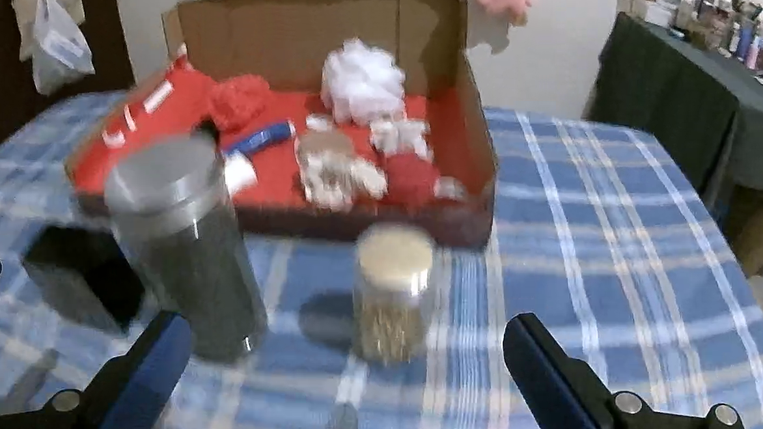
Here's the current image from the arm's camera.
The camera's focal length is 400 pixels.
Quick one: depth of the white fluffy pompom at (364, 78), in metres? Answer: Close to 0.407 metres.
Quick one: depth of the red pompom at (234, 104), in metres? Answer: Close to 0.406 metres.
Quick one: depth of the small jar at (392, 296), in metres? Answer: Close to 0.181 metres.
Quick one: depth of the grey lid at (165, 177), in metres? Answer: Close to 0.158 metres.
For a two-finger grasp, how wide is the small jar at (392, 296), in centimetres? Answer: I'd put it at 3.8 centimetres.
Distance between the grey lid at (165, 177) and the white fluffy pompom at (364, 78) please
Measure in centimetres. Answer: It comes to 29.3 centimetres.
